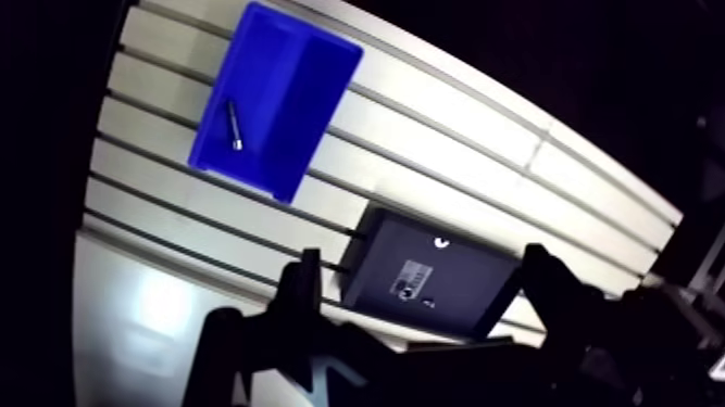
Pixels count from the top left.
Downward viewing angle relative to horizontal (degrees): 66°
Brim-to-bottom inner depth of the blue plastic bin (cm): 7.2 cm
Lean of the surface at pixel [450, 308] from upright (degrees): 90°
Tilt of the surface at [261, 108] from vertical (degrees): 88°
